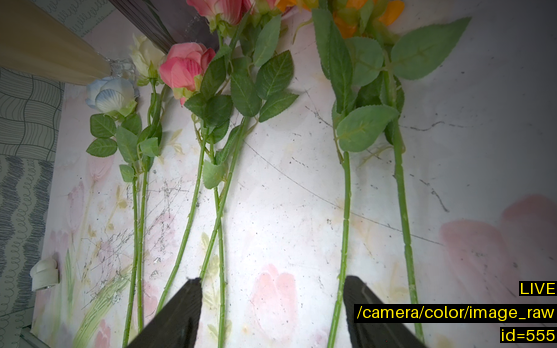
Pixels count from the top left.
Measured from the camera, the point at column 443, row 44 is 6.0 inches away.
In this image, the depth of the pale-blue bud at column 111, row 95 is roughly 13.2 inches.
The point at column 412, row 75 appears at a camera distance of 6.3 inches.
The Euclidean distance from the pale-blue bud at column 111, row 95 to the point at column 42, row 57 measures 3.5 inches.
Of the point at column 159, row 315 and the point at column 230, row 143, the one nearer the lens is the point at column 159, row 315.
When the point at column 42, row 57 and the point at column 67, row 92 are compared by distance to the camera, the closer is the point at column 42, row 57.
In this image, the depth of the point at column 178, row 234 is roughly 11.3 inches.
